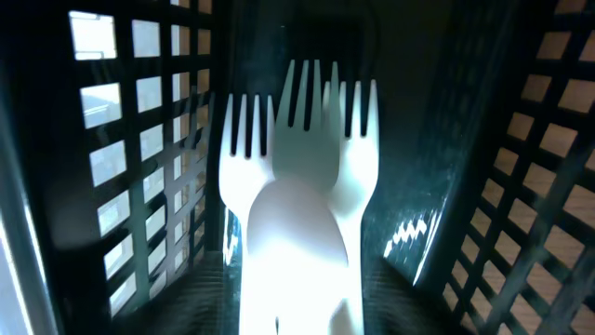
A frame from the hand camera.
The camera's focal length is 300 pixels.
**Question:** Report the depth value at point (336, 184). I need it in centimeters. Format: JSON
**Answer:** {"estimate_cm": 11.1}

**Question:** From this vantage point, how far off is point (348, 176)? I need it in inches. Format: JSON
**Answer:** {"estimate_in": 4.4}

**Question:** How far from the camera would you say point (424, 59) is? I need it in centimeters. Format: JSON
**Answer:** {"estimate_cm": 10.7}

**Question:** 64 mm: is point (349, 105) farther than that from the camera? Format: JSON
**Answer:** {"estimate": true}

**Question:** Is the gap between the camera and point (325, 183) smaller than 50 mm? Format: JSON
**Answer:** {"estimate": false}

